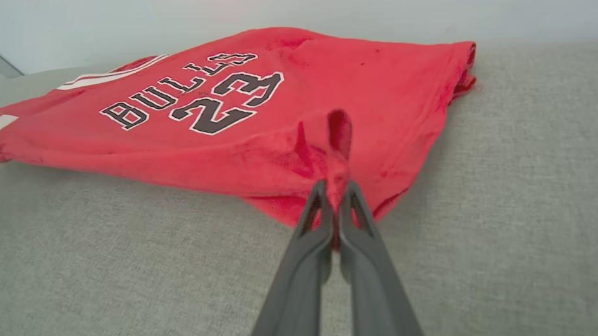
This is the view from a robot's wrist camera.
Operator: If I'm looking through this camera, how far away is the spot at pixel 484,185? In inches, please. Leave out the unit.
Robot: 6.7
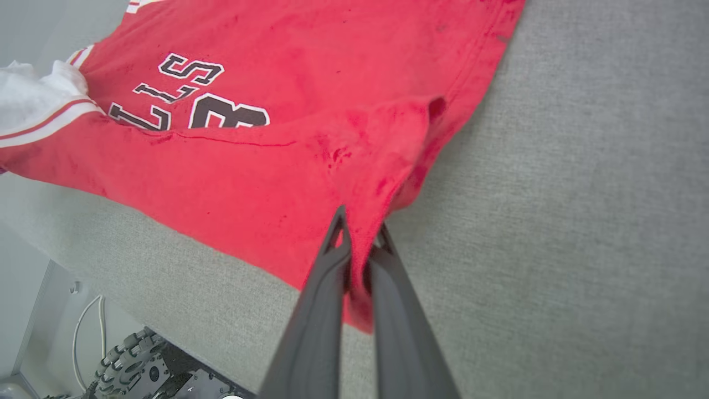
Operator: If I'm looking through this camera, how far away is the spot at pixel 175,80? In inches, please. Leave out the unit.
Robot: 9.7
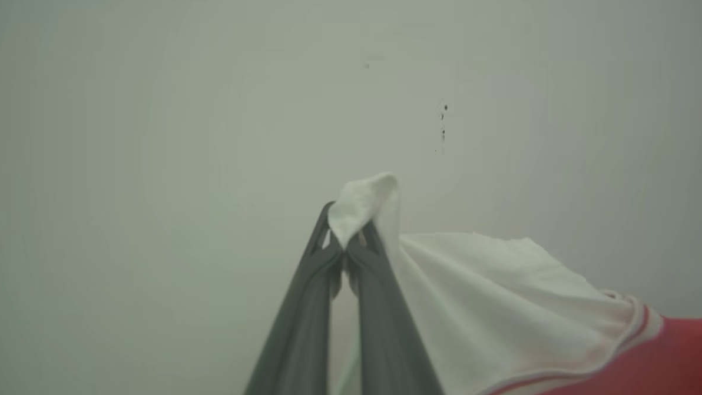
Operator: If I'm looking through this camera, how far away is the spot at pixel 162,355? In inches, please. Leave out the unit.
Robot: 11.9
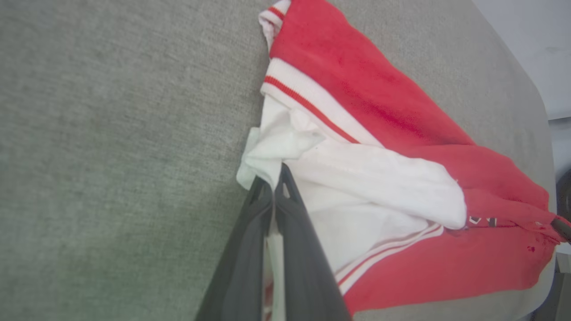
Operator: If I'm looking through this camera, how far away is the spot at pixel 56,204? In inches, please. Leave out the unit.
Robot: 3.3
